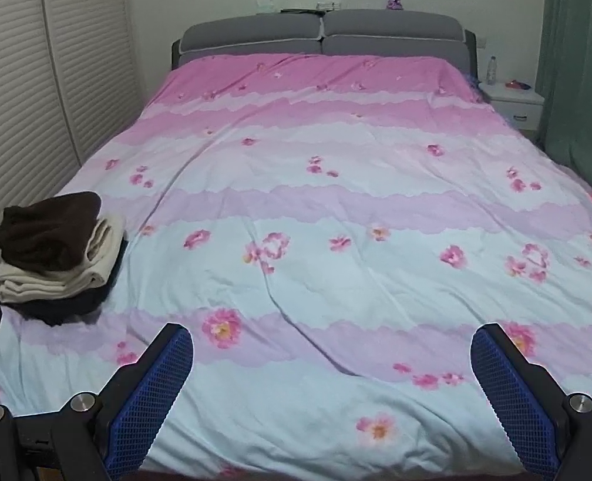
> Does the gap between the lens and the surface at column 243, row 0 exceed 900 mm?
Yes.
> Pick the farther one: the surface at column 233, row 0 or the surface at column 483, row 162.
The surface at column 233, row 0.
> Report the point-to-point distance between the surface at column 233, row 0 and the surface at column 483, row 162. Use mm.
2023 mm.
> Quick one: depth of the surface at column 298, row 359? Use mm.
590 mm.
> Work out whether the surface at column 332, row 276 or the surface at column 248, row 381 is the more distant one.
The surface at column 332, row 276.
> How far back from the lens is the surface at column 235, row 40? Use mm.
1968 mm.
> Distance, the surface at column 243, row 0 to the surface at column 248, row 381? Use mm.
2374 mm.
